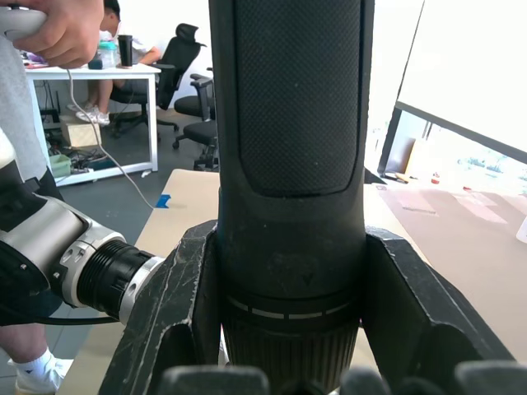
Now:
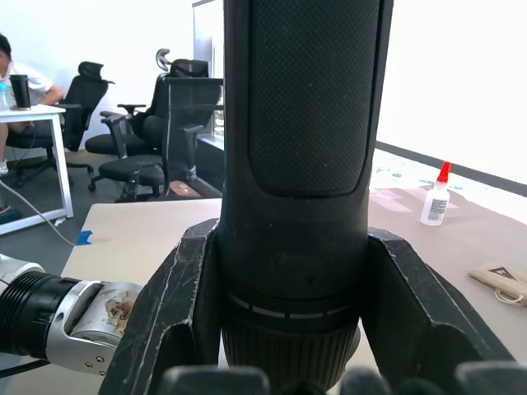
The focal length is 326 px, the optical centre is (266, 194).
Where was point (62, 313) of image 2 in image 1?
[134, 284]
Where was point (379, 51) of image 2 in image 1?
on the gripper
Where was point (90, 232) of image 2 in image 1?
[169, 196]
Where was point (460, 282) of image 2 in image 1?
out of view
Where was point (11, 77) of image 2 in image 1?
[119, 37]
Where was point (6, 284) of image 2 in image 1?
[94, 249]
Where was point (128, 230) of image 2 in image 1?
[202, 199]
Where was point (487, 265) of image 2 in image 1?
out of view
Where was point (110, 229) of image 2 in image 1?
[187, 196]
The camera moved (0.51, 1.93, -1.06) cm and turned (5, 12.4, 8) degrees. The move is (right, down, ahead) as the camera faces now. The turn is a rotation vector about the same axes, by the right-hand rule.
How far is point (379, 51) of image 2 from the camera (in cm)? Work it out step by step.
Same point in image 1: it moves with the camera, so can't triangulate
Depth ≈ 6.3 cm
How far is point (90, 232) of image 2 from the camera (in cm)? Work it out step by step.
Same point in image 1: (169, 196)
Lens distortion: small
Without the rotation = (169, 196) rotated by (-5, -12.4, -8) degrees = (88, 246)
Parallax in y = 246 − 232 = 14 px
Pixels from centre = 246 − 194 = 52 px
Depth = (focal length × move down − pixels from centre × move ahead) ÷ parallax = (326 × 1.93 − 52 × (-1.06)) ÷ 14 = (629.18 − (-55.12)) ÷ 14 = 684.3 ÷ 14 = 48.9 cm
